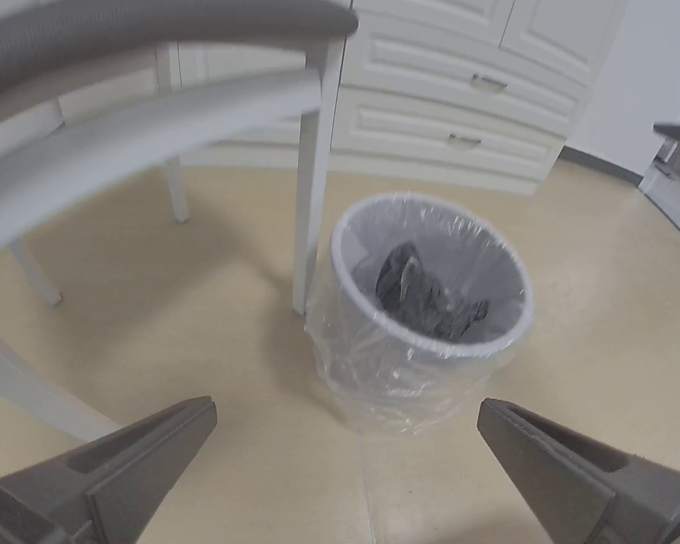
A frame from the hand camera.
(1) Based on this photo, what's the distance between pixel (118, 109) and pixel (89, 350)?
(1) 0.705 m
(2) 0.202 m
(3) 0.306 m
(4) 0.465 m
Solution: 4
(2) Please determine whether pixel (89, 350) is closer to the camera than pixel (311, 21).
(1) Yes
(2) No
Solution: 2
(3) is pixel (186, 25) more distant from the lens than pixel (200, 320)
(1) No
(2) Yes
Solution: 1
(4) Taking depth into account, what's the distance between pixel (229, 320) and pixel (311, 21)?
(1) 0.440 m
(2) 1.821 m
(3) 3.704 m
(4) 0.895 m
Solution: 1
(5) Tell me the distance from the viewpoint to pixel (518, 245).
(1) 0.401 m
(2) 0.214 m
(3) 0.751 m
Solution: 3
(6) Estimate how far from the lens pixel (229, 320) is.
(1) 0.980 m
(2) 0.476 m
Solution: 2
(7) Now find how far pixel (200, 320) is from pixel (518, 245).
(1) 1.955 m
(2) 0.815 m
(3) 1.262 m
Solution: 2
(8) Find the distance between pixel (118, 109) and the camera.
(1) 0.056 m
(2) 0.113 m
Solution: 2
